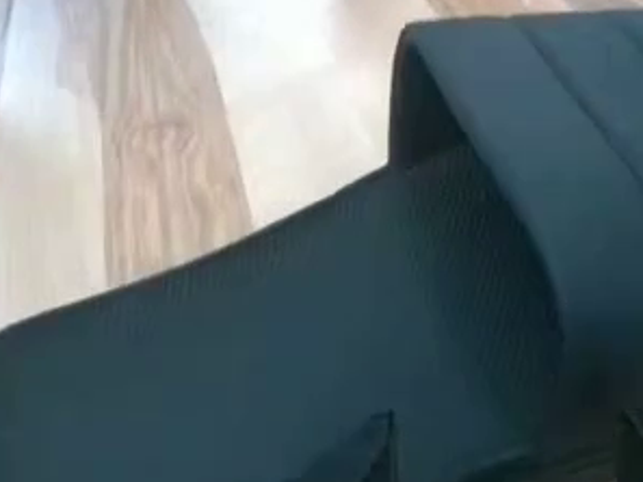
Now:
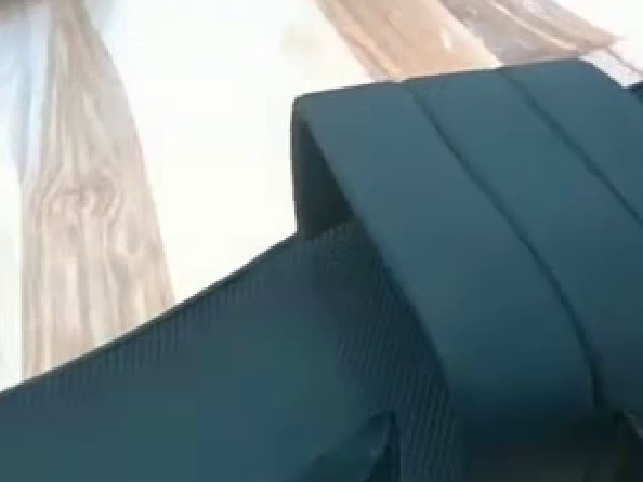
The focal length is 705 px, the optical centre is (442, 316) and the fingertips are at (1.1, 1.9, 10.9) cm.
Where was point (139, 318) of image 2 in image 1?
[222, 244]
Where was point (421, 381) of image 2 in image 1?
[512, 308]
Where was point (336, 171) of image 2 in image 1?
[448, 96]
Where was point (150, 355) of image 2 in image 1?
[241, 276]
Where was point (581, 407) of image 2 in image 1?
out of view
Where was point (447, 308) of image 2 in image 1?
[559, 229]
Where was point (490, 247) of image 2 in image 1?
[600, 176]
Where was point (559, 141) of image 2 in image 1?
out of view
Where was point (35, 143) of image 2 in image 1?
[114, 80]
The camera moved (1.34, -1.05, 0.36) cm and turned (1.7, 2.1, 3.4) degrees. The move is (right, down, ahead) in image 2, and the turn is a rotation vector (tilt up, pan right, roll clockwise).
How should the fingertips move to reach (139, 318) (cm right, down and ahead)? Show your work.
Match in image 1: (222, 244)
Lens distortion: small
Corrected for the turn = (222, 244) rotated by (-1.7, -2.1, -3.4) degrees = (191, 278)
Shift in x = 191 - 139 = 52 px
Pixels from centre = 191 - 442 = -251 px
Depth = (focal length · move right - pixels from centre · move ahead) / shift = (705 · 1.34 - (-251) · 0.36) / 52 = (944.7 - (-90.36)) / 52 = 1035.06 / 52 = 19.9 cm
Right of the camera = (x - centre x) · depth / focal length = (139 - 442) · 19.9 / 705 = -8.6 cm
Down from the camera = (y - centre y) · depth / focal length = (318 - 316) · 19.9 / 705 = 0.1 cm
Offset = (right, down, depth) - fingertips = (-8.6, 0.1, 19.9) - (1.1, 1.9, 10.9) = (-9.7, -1.8, 9.0) cm
Between the fingers? no
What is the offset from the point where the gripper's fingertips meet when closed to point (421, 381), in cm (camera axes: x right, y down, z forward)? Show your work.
Match in image 1: (512, 308)
Lens distortion: small
Corrected for the turn = (512, 308) rotated by (-1.7, -2.1, -3.4) degrees = (486, 326)
Shift in x = 486 - 421 = 65 px
Pixels from centre = 486 - 442 = 44 px
Depth = (focal length · move right - pixels from centre · move ahead) / shift = (705 · 1.34 - 44 · 0.36) / 65 = (944.7 - 15.84) / 65 = 928.86 / 65 = 14.3 cm
Right of the camera = (x - centre x) · depth / focal length = (421 - 442) · 14.3 / 705 = -0.4 cm
Down from the camera = (y - centre y) · depth / focal length = (381 - 316) · 14.3 / 705 = 1.3 cm
Offset = (right, down, depth) - fingertips = (-0.4, 1.3, 14.3) - (1.1, 1.9, 10.9) = (-1.5, -0.6, 3.4) cm
Between the fingers? no
